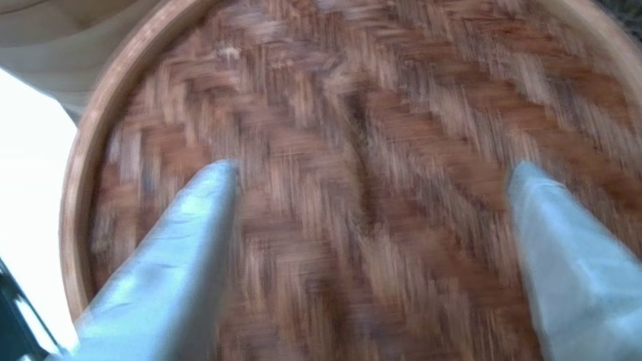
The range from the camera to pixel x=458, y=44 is 21.0 cm.
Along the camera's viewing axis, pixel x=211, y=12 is 24.6 cm out.
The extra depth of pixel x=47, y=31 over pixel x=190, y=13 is 9.7 cm.
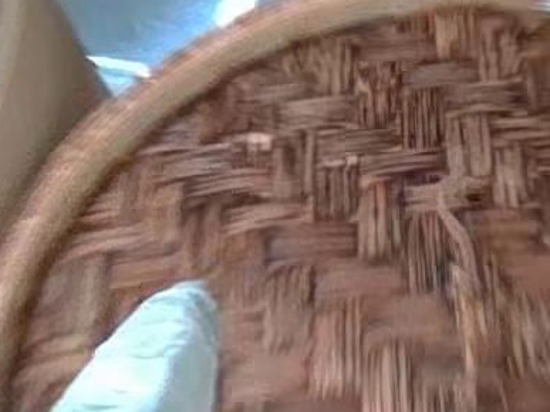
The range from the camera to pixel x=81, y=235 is 30.4 cm.
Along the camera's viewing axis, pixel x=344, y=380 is 25.0 cm out.
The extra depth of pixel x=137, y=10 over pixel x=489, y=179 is 35.2 cm.
